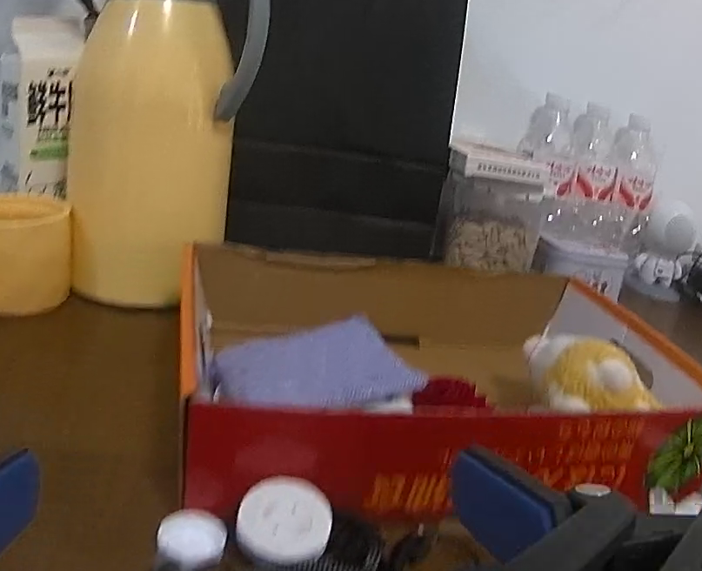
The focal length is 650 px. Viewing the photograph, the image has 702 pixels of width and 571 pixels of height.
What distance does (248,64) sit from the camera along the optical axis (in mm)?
467

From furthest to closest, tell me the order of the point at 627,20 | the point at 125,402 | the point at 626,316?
the point at 627,20, the point at 626,316, the point at 125,402

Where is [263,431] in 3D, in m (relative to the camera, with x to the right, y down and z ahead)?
(-0.037, 0.062, 0.271)

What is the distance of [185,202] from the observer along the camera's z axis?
50.3 cm

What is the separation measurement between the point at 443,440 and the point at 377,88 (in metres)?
0.435

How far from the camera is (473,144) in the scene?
0.683m

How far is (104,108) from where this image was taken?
1.520ft

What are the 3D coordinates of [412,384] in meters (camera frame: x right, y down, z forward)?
(0.035, 0.055, 0.359)

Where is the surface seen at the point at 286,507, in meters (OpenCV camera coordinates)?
(-0.026, 0.096, 0.269)

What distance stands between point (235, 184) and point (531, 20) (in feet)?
1.392

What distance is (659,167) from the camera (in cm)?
83.2

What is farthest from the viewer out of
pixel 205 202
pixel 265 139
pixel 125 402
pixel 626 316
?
pixel 265 139

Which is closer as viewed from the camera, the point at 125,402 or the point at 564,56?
the point at 125,402

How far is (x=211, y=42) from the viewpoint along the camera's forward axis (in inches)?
18.98

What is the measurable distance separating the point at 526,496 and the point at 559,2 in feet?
2.542

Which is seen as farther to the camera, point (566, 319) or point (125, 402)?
point (566, 319)

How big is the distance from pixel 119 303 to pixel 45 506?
0.829ft

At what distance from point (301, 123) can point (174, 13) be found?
20.4 centimetres

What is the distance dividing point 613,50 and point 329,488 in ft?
2.361

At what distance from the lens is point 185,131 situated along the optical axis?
482 millimetres

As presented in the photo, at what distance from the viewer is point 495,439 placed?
0.301m

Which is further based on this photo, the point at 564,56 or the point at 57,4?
the point at 564,56

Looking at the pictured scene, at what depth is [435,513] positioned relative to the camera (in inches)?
12.34
